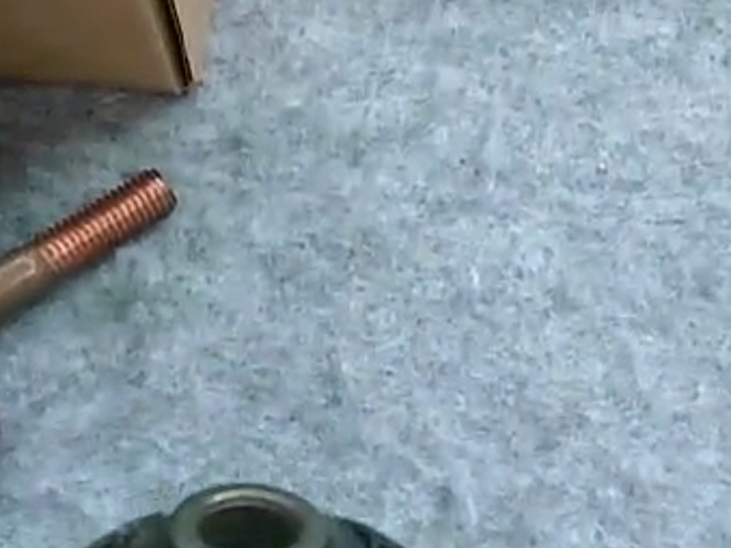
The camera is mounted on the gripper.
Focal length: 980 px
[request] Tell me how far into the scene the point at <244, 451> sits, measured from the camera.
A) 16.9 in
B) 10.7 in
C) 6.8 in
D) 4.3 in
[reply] C
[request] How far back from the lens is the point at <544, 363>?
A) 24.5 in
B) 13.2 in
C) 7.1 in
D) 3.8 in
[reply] C
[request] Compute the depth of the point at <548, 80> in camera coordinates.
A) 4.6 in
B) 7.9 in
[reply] B
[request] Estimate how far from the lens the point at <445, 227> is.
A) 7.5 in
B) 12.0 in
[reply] A
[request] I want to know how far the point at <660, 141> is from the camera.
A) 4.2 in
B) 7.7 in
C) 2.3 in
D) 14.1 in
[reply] B
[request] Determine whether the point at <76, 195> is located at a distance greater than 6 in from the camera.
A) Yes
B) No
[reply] A
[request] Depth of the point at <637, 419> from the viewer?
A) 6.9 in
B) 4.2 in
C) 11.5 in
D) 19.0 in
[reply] A
